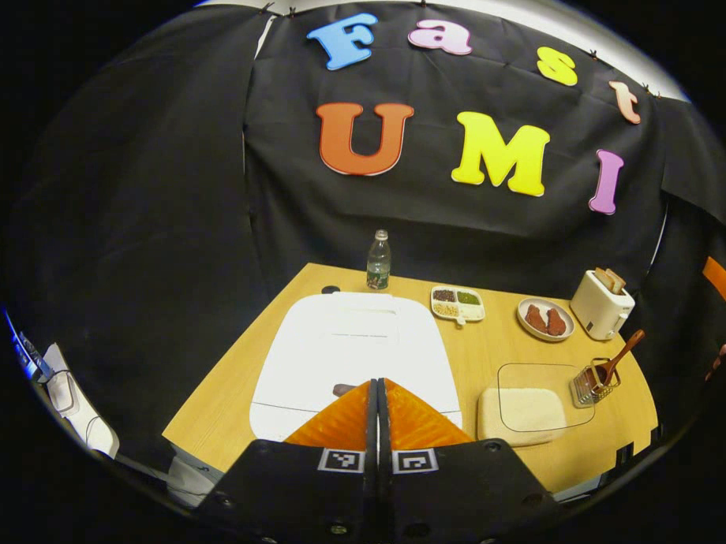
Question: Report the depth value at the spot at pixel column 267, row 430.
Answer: Estimated at 17.0 cm.

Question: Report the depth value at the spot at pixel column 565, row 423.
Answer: Estimated at 25.4 cm.

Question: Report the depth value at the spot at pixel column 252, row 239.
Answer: Estimated at 89.6 cm.

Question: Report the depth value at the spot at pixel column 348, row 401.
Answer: Estimated at 11.1 cm.

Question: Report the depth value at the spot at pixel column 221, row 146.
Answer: Estimated at 63.2 cm.

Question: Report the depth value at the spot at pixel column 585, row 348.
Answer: Estimated at 44.6 cm.

